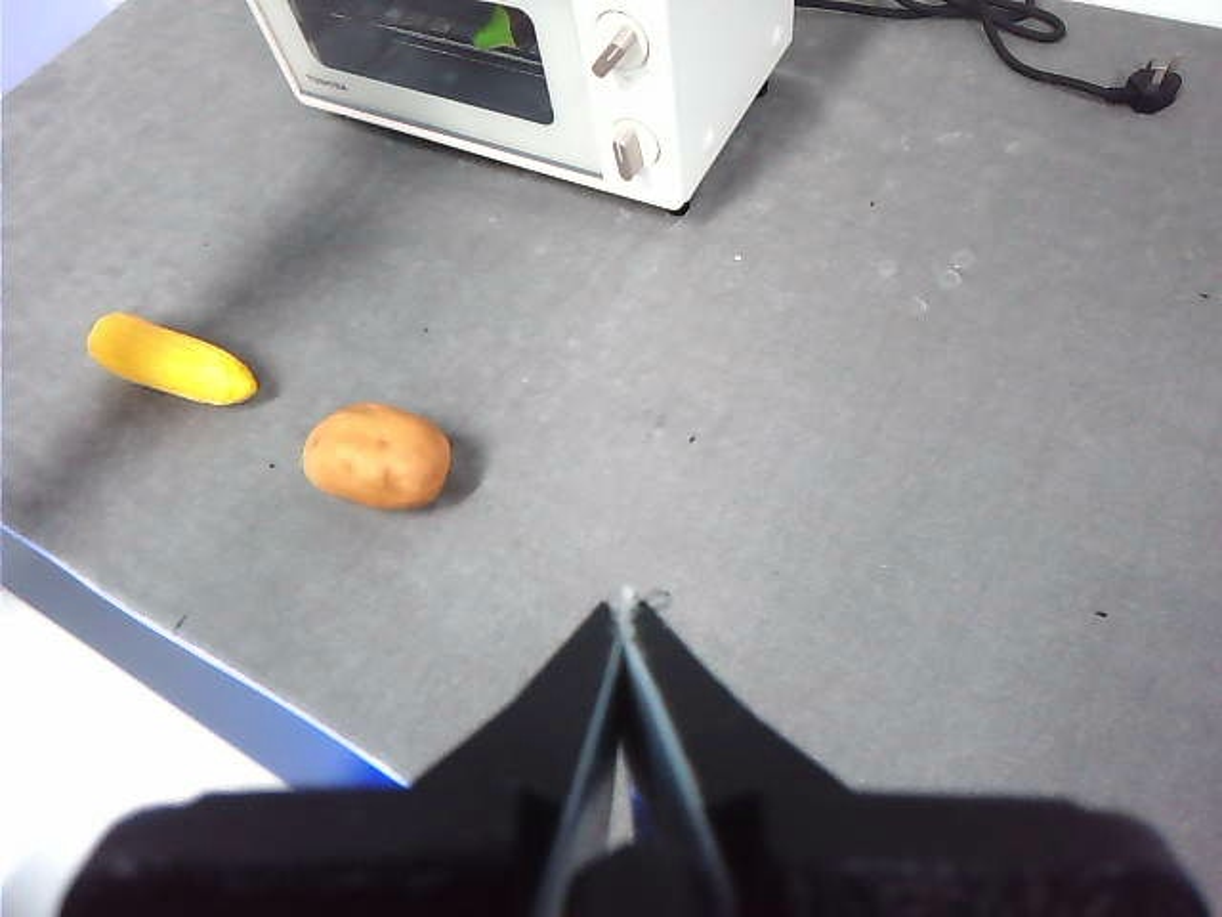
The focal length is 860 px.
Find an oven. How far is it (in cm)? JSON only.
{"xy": [707, 79], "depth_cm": 57.6}
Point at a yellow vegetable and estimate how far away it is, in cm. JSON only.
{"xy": [168, 362], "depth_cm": 58.1}
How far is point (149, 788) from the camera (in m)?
0.472
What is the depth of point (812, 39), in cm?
73.5
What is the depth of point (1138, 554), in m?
0.479
